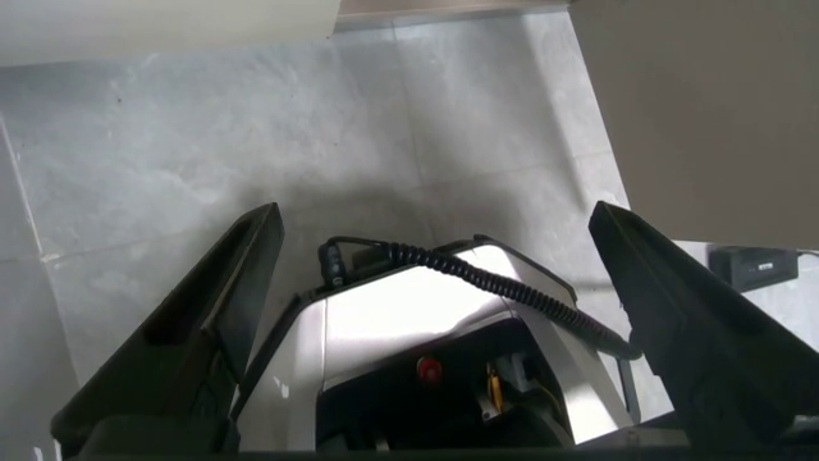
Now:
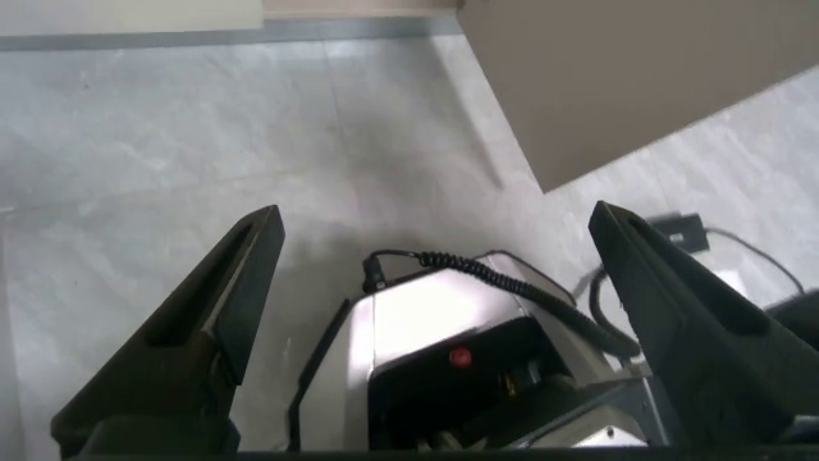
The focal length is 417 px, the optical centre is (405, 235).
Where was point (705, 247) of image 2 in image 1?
[795, 275]
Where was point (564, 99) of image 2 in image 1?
[705, 160]
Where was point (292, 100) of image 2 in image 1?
[358, 110]
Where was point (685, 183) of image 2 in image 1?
hidden
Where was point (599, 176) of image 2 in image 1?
hidden
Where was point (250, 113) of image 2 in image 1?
[310, 128]
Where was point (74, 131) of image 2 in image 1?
[112, 159]
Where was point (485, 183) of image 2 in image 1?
[568, 205]
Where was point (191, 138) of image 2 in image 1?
[244, 163]
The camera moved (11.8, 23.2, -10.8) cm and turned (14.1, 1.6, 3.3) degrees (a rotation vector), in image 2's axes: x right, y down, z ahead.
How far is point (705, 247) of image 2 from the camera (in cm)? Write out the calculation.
Match in image 1: (795, 275)
Lens distortion: too large to triangulate
Estimated depth ≈ 100.7 cm
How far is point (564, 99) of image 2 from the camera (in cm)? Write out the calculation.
Match in image 1: (705, 160)
Lens distortion: small
Corrected for the turn = (705, 160) rotated by (-14.1, -1.6, -3.3) degrees = (681, 248)
Shift in y = 248 − 99 = 149 px
Pixels from centre = 248 − 235 = 13 px
Depth = (focal length × move down − pixels from centre × move ahead) / shift = (417 × 23.2 − 13 × (-10.8)) / 149 = (9674.4 − (-140.4)) / 149 = 9814.8 / 149 = 65.9 cm
